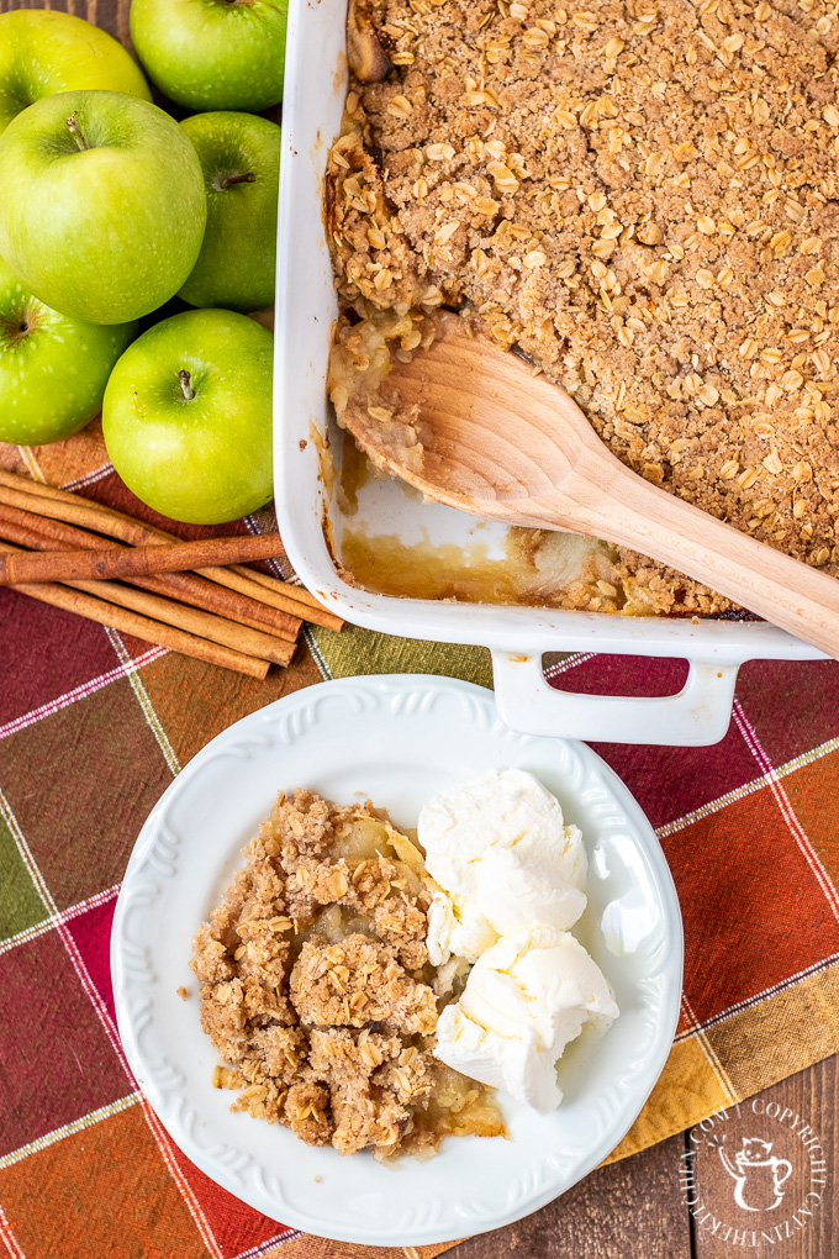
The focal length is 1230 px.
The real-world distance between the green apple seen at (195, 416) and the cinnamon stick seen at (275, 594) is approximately 9 centimeters.
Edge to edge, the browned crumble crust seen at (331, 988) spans 8 centimeters.
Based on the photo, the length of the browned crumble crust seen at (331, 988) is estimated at 13 centimeters.
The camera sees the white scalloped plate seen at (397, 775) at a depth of 47 centimeters.
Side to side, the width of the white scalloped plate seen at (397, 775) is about 21 centimeters.
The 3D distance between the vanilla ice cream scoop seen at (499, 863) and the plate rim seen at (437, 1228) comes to 14 centimeters.
